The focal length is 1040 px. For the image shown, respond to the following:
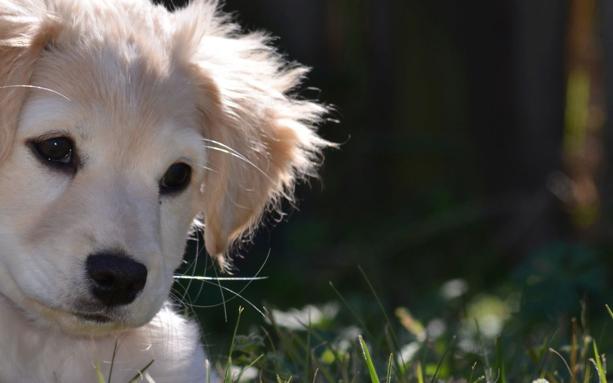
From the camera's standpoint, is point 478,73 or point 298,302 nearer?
point 298,302

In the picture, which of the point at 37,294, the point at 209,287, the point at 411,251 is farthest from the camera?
the point at 411,251

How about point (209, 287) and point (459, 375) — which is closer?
point (459, 375)

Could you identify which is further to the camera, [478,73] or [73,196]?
[478,73]

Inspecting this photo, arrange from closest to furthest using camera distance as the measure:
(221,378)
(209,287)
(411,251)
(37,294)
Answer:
(37,294), (221,378), (209,287), (411,251)

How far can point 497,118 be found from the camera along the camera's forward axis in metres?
5.77

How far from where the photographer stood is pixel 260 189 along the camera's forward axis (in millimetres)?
3188

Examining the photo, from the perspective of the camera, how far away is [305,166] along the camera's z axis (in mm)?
3431

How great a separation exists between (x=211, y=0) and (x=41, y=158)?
0.98m

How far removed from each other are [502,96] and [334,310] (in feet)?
7.13

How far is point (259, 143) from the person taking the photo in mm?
3166

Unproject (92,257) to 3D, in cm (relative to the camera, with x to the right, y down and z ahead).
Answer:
(-51, 16, 246)

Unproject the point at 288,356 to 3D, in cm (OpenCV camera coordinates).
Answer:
(-6, 52, 329)

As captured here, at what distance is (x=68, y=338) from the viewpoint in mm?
2806

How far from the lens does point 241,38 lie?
346cm

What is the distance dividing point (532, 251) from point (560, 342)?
2.14 meters

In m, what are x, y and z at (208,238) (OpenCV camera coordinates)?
(-0.30, 0.14, 3.16)

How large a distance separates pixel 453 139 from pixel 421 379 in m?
3.65

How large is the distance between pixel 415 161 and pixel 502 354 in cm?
311

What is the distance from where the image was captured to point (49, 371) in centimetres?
274

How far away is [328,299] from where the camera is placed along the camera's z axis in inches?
199

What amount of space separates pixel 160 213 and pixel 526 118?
11.1 ft

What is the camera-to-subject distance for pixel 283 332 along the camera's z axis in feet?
11.2
